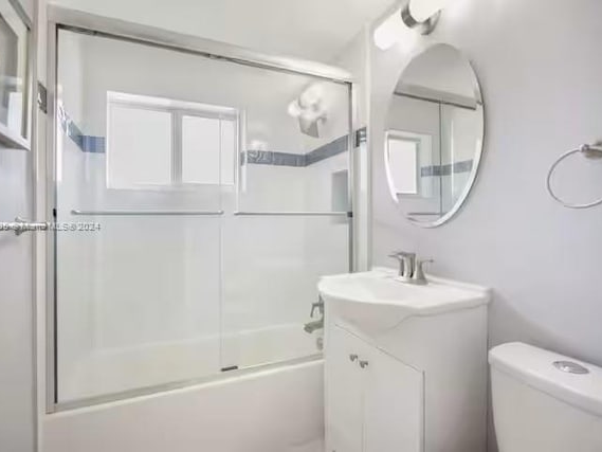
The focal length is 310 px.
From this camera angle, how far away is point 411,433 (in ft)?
3.31

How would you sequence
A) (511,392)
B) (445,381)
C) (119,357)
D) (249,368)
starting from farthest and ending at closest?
(119,357)
(249,368)
(445,381)
(511,392)

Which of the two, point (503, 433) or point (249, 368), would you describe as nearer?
point (503, 433)

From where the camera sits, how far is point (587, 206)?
84cm

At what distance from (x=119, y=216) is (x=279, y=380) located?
1507 millimetres

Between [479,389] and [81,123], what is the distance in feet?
7.92

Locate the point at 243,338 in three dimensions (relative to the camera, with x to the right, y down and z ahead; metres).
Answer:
(-0.42, 0.81, 2.23)

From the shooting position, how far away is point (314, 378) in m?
1.74

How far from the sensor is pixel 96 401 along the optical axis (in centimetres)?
137

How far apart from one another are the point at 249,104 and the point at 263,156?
15.4 inches

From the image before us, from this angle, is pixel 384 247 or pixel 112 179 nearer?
pixel 384 247

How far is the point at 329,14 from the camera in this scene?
1.75 m

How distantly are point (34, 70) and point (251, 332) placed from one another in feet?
6.17

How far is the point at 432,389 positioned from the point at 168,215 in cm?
197

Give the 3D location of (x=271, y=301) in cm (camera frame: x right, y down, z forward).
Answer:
(-23, 58, 239)

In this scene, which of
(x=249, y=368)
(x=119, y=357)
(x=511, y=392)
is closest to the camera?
(x=511, y=392)

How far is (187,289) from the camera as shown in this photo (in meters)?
2.31

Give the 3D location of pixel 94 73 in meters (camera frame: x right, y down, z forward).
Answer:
(-1.29, -0.95, 1.91)

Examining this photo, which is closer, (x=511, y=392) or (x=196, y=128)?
(x=511, y=392)

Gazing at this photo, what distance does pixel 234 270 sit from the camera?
237 centimetres

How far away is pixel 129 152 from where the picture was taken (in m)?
2.17

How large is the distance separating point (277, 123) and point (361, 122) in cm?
76

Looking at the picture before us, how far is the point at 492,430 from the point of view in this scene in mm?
1114
